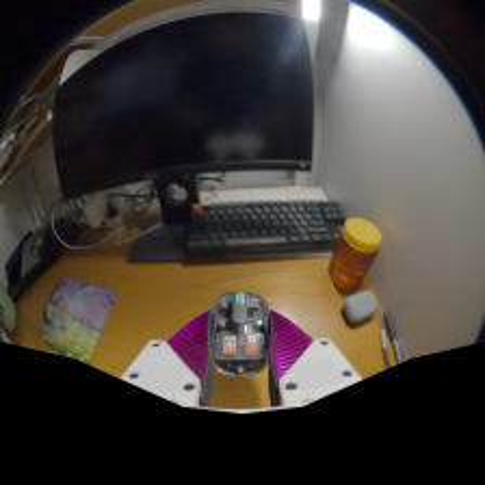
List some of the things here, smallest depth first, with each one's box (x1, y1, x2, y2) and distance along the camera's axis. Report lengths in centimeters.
pen: [383, 312, 403, 364], 23.5 cm
orange bottle with yellow cap: [329, 219, 381, 292], 26.2 cm
black keyboard: [186, 201, 344, 258], 38.3 cm

